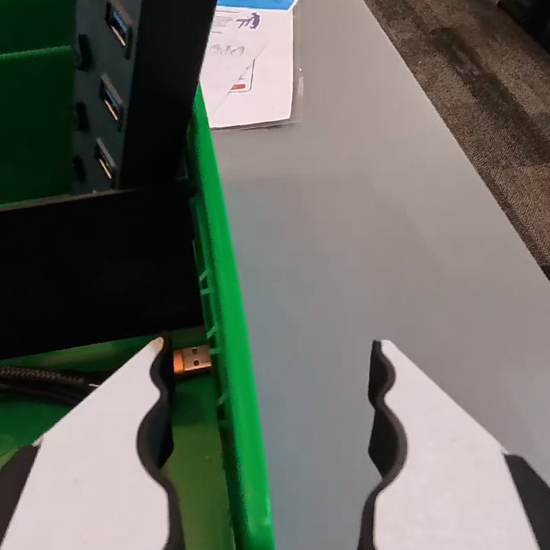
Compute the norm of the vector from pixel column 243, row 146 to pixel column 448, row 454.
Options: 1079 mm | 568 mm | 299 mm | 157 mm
299 mm
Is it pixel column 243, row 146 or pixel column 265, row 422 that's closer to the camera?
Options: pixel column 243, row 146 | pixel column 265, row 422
pixel column 265, row 422
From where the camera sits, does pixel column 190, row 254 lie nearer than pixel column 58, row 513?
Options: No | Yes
No
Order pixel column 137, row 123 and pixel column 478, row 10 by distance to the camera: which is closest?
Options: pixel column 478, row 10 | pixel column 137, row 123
pixel column 137, row 123
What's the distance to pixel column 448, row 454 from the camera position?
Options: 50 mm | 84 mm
84 mm
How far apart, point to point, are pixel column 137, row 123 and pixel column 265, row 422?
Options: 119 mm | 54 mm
119 mm
